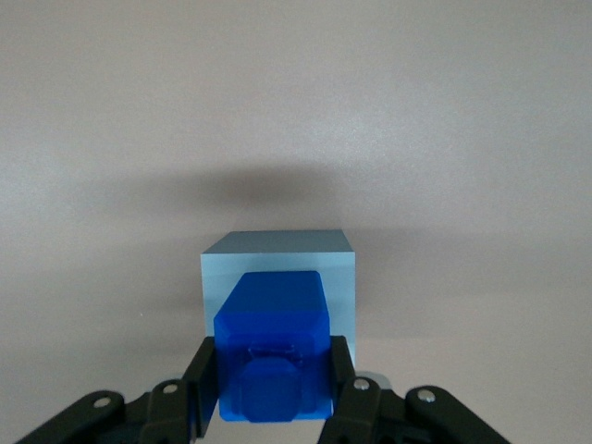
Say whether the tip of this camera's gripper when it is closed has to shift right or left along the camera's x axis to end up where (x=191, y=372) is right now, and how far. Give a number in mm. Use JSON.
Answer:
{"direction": "left", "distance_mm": 26}

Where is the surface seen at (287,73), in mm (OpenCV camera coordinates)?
(-10, -113, 270)

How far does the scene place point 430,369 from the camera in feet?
0.959

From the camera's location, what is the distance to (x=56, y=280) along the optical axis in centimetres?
29.1

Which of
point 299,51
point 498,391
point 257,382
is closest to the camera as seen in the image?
point 257,382

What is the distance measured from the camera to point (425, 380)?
29.3 centimetres

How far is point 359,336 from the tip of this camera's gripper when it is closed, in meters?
0.153

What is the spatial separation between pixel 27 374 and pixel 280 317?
0.293 m

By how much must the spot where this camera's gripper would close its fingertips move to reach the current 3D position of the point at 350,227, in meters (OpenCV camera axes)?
(0.049, -0.050, 0.127)

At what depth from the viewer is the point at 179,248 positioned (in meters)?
0.286

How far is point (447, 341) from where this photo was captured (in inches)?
11.41

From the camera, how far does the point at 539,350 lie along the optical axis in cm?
28.9

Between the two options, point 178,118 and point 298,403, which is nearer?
point 298,403

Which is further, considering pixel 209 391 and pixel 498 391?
pixel 498 391

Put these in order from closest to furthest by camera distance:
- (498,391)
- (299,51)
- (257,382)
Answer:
(257,382) < (299,51) < (498,391)

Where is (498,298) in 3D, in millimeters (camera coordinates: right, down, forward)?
(160, 61, 285)

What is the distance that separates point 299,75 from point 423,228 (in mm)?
152

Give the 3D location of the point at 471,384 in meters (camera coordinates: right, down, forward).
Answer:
(0.142, 0.134, 0.293)

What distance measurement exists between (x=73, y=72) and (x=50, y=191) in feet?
0.310

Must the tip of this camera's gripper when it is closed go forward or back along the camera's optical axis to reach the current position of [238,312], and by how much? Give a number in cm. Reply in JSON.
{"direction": "back", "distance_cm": 1.8}

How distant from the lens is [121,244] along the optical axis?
286 mm

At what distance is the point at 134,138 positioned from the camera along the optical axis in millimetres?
277

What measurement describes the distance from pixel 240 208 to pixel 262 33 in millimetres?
134

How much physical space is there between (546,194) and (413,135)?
11.5cm

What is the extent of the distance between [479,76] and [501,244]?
131 mm

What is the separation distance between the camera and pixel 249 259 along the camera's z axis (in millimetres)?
205

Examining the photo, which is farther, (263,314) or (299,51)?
(299,51)
